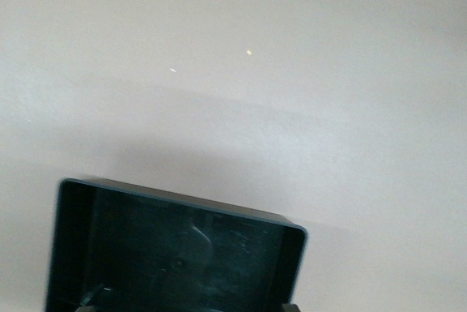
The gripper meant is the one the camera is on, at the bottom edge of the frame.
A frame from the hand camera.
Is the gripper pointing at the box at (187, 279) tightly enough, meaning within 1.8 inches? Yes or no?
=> no
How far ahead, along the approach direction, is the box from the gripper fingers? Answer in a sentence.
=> Looking down the gripper's axis, the fingertips are behind the box by 12.0 inches.
